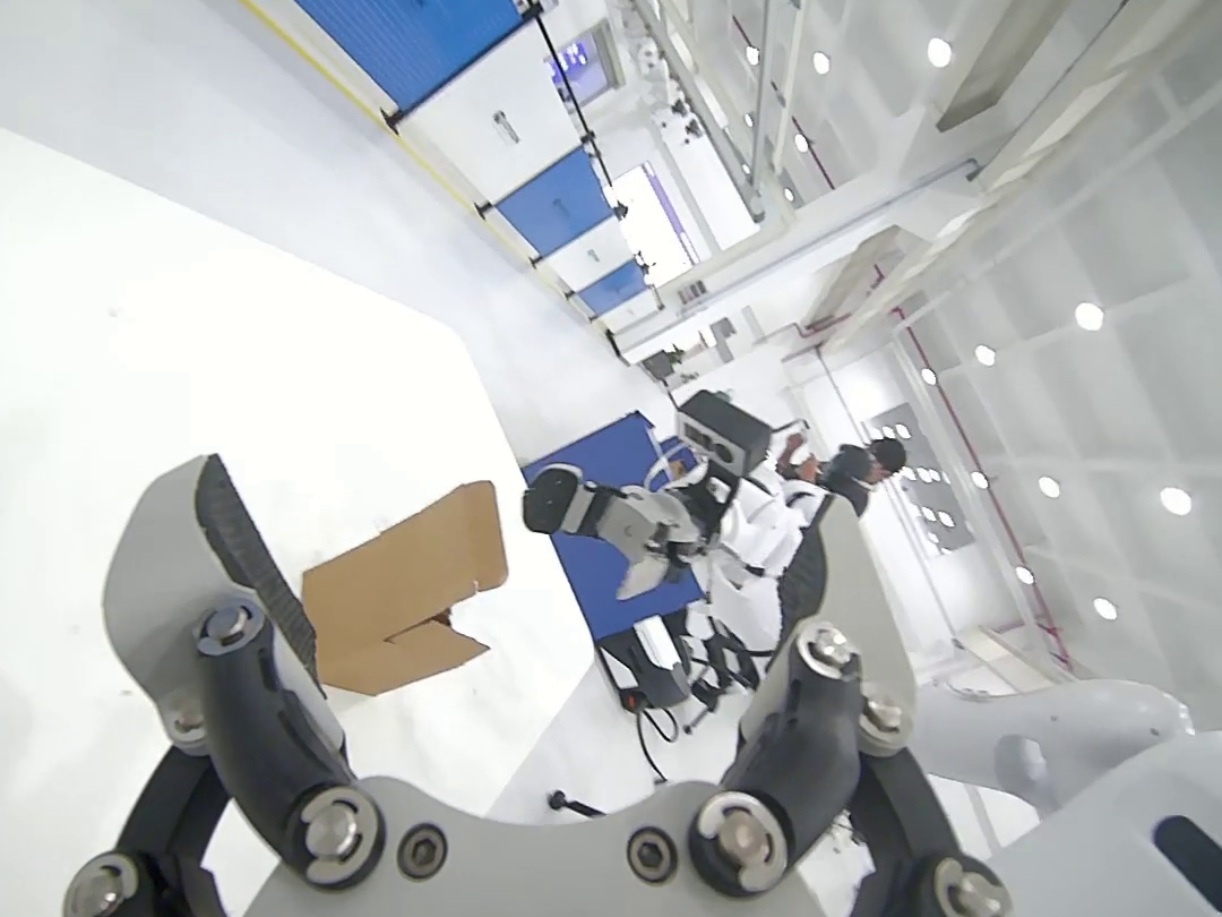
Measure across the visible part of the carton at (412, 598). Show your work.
Physical span ≈ 11.1 cm
Endpoints: (388, 529), (440, 673)
Span in the image = √((440 - 388)² + (673 - 529)²) = 153 px
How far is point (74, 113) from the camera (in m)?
1.290
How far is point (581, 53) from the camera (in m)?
5.704
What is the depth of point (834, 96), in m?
5.579
